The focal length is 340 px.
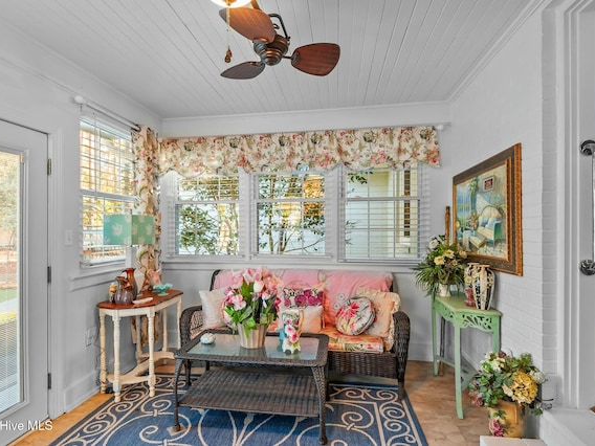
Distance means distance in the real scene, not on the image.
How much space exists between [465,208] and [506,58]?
4.06ft

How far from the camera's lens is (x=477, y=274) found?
2568mm

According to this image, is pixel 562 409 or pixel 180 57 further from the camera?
pixel 180 57

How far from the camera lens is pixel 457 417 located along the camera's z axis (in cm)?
251

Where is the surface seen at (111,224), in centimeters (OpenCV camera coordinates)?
(-152, 1, 279)

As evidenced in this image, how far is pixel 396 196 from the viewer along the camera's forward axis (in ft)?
12.5

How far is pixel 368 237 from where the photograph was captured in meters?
3.81

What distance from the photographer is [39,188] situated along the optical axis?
241 centimetres

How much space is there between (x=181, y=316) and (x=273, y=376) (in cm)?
101

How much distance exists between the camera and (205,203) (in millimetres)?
4112

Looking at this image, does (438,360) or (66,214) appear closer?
(66,214)

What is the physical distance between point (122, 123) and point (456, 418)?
3.75 metres

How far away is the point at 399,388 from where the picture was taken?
277cm

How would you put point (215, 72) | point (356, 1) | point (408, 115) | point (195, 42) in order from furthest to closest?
point (408, 115)
point (215, 72)
point (195, 42)
point (356, 1)

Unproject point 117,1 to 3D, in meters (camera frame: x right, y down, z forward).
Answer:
(-1.02, -1.26, 1.93)

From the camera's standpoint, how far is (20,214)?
2262 millimetres

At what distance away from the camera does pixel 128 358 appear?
3.30 metres

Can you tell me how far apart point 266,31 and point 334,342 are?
2.36 metres

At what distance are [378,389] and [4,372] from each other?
2.72 meters

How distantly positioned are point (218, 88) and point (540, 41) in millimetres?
2432

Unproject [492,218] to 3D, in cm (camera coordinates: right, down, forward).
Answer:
(145, -3, 257)

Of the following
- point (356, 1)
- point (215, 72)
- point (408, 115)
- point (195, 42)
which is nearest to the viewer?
point (356, 1)

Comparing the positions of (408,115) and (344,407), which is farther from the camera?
(408,115)
